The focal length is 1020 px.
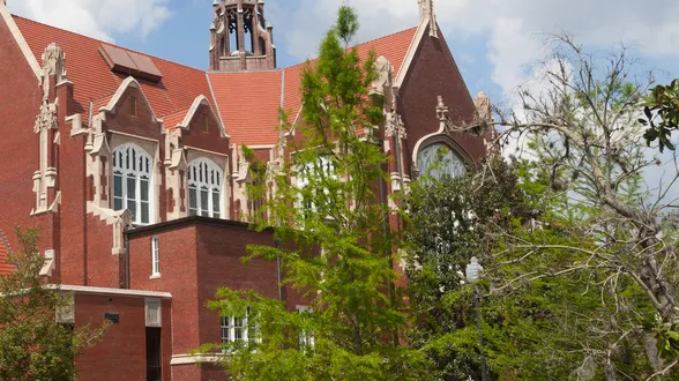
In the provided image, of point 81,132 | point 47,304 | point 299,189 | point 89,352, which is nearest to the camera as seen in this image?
point 299,189

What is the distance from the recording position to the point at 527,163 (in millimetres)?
22352

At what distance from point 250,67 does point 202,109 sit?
21175 mm

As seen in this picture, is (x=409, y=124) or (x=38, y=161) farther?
(x=409, y=124)

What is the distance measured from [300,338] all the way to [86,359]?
1663 cm

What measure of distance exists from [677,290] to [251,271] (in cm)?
2063

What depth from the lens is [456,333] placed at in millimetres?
19919

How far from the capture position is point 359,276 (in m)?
18.4

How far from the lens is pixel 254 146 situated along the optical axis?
4988cm

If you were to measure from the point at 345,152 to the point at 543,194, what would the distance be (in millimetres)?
8139

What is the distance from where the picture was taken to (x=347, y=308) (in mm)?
18263

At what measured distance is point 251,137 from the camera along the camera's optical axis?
50113mm

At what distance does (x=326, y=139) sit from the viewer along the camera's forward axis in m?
19.6

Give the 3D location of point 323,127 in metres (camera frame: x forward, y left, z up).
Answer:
(19.55, 0.31, 1.21)

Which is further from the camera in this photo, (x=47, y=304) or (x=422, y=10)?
(x=422, y=10)

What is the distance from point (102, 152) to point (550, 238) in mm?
22384

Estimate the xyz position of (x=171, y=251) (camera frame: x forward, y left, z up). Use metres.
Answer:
(38.16, 6.34, -2.30)

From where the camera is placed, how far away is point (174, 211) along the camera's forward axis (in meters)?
43.7

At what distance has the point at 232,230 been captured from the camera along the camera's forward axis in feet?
128

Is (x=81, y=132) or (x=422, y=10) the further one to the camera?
(x=422, y=10)

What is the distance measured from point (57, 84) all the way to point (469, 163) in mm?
20068

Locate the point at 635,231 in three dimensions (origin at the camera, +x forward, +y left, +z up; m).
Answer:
(18.22, -4.98, -0.67)

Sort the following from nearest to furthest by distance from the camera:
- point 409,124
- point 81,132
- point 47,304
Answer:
1. point 47,304
2. point 81,132
3. point 409,124
